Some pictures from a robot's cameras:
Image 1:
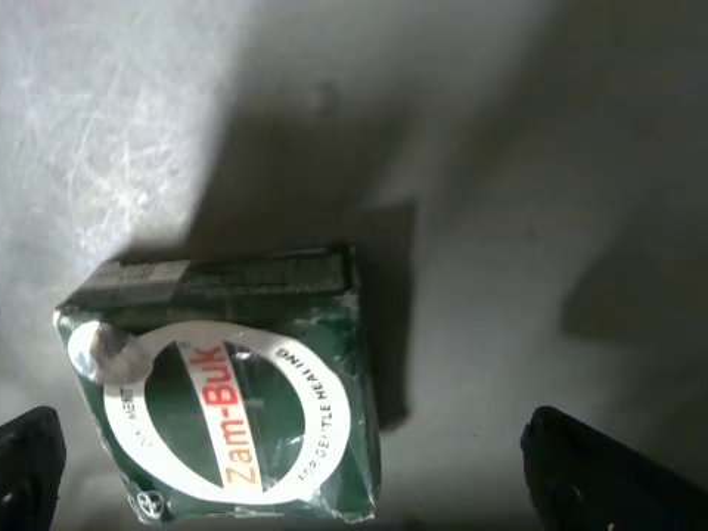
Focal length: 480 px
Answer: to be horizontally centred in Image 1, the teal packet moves right.
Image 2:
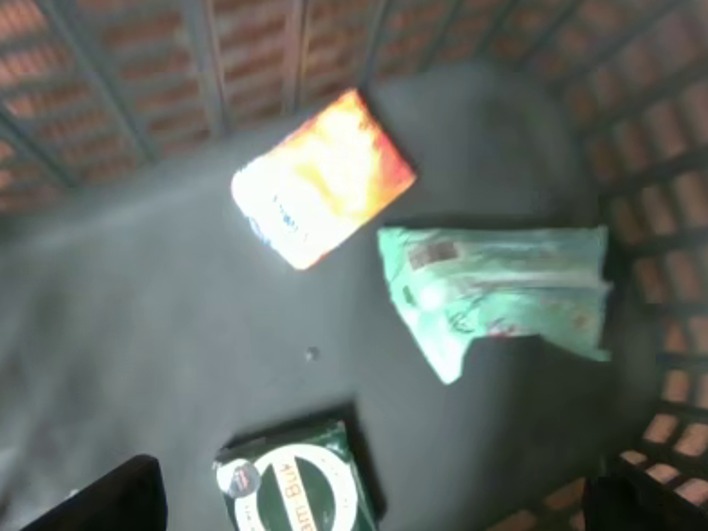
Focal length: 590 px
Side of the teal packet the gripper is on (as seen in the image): left
